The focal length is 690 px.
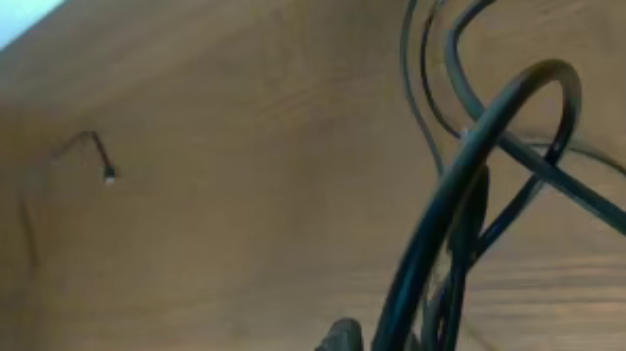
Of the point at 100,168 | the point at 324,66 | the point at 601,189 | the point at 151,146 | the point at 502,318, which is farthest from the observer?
the point at 100,168

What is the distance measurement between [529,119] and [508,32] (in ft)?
0.193

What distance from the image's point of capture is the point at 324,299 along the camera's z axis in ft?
1.854

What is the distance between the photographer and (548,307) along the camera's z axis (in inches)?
16.65

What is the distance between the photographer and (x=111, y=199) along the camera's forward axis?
0.805 m

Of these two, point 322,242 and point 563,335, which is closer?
point 563,335

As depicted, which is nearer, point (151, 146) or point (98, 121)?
point (151, 146)

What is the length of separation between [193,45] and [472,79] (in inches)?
12.93

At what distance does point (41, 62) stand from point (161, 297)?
0.395 meters

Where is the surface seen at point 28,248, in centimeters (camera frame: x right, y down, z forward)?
(-37.3, 9.4, 96.2)

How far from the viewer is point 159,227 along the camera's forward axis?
0.734 metres

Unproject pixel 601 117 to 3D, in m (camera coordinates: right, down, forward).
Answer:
(0.171, -0.034, 0.391)

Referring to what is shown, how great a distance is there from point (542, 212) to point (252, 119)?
0.289 meters

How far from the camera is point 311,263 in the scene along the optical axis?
1.883 feet

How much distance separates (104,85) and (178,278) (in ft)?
0.824

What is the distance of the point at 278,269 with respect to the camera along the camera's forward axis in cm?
60.5

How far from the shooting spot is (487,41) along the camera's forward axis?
443 mm

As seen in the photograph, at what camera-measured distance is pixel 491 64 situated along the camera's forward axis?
1.452 ft

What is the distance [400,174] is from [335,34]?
0.128 meters

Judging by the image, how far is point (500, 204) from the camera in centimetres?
44.5

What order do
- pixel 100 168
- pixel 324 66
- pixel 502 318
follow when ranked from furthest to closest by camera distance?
pixel 100 168 → pixel 324 66 → pixel 502 318

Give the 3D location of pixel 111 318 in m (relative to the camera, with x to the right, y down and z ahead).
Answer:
(-0.222, 0.157, 0.809)

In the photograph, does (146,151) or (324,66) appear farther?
(146,151)
